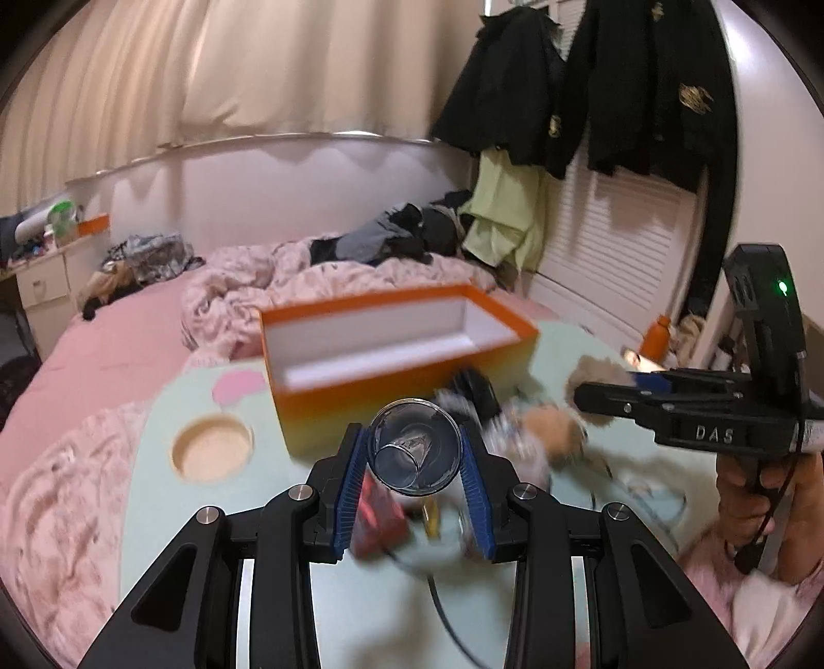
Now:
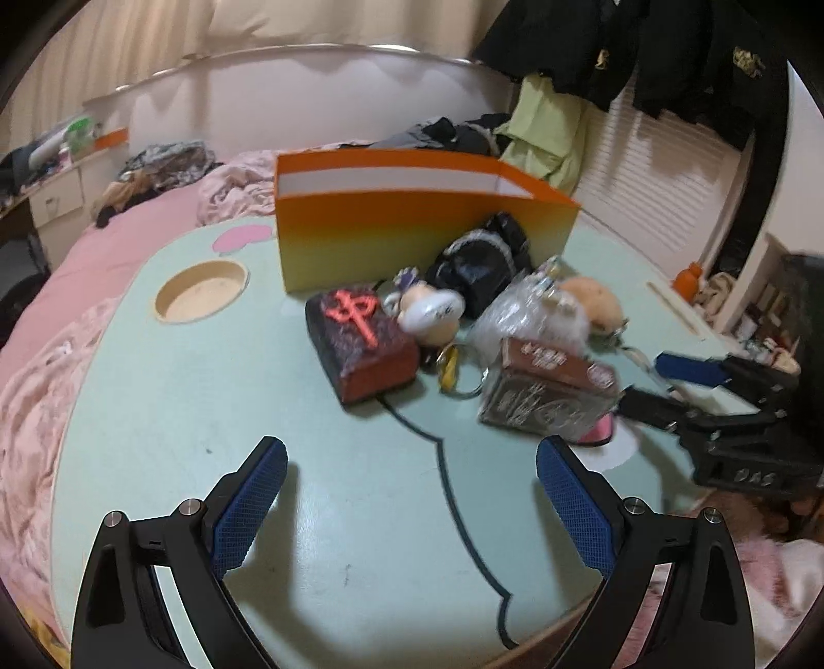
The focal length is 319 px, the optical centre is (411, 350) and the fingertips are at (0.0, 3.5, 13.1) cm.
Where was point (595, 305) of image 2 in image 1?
[552, 437]
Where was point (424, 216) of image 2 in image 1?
[400, 385]
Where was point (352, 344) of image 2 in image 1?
[358, 521]
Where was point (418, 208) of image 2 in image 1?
[395, 380]
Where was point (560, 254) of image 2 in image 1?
[525, 373]
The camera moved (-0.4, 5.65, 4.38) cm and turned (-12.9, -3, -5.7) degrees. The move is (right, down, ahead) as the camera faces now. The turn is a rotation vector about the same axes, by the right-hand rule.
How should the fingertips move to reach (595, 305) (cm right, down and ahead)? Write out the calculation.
Match in image 1: (552, 437)
Lens distortion: too large to triangulate
Estimated depth ~ 18.0 cm
Right of the camera ~ 11.8 cm
Down from the camera ~ -2.9 cm
From the fingertips = (right, down, depth) - fingertips = (11.8, -2.9, 18.0) - (0.0, 3.5, 13.1) = (11.8, -6.4, 4.9) cm
Between the fingers? no
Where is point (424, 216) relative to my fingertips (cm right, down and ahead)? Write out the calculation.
Match in image 1: (400, 385)
Lens distortion: too large to triangulate
Estimated depth ~ 18.3 cm
Right of the camera ~ 0.8 cm
Down from the camera ~ -8.2 cm
From the fingertips = (right, down, depth) - fingertips = (0.8, -8.2, 18.3) - (0.0, 3.5, 13.1) = (0.8, -11.7, 5.2) cm
Between the fingers? no
